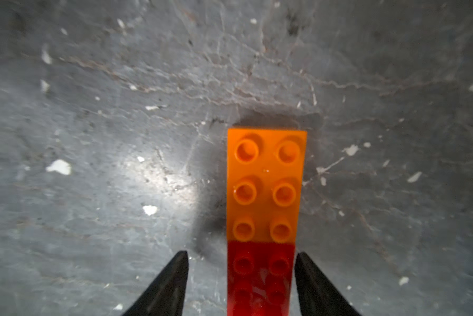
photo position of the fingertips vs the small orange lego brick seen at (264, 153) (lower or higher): lower
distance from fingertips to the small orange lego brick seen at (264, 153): 5.8 cm
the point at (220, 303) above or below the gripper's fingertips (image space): below
